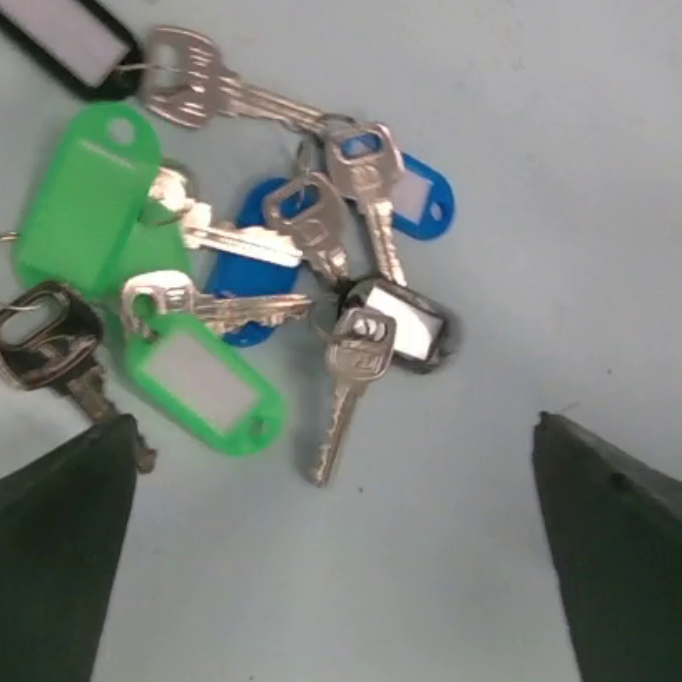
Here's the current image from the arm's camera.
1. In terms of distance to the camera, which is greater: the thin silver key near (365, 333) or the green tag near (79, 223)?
The thin silver key.
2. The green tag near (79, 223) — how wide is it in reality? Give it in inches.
0.8 in.
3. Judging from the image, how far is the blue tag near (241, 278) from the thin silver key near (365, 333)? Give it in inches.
1.5 in.
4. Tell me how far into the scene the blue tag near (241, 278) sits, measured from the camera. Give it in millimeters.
188 mm.
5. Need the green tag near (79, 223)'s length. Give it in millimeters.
42 mm.
